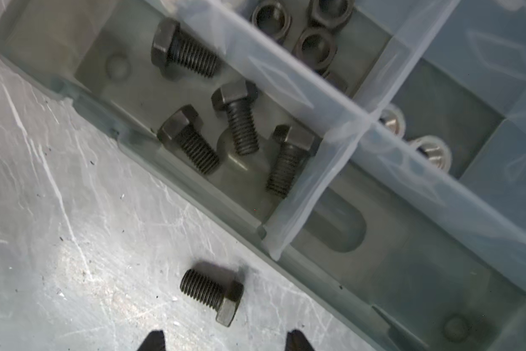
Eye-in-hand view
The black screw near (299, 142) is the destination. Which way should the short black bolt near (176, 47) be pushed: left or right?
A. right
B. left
A.
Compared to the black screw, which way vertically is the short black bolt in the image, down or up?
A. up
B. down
A.
